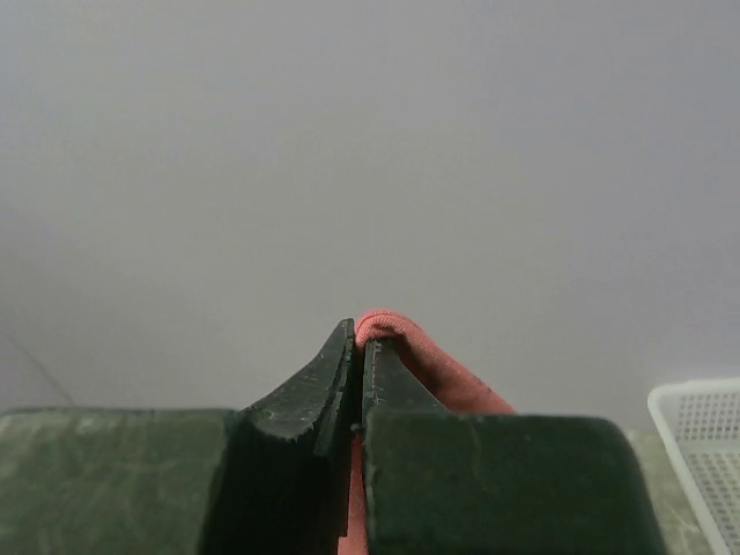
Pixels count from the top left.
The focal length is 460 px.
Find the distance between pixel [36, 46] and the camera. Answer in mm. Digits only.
420
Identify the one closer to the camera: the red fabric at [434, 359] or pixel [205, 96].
red fabric at [434, 359]
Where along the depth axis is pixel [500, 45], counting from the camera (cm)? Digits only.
37.7
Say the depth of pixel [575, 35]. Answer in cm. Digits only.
36.7
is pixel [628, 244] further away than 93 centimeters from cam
No.
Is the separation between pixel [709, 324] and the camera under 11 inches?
No.
